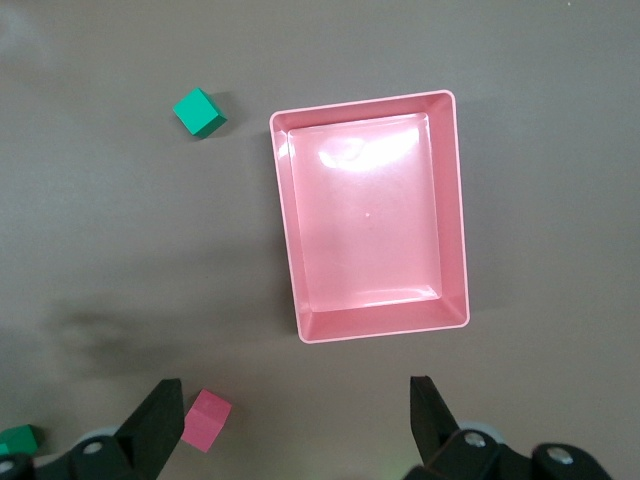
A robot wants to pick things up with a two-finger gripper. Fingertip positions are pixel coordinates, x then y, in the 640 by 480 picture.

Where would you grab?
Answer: [[185, 129], [221, 99]]

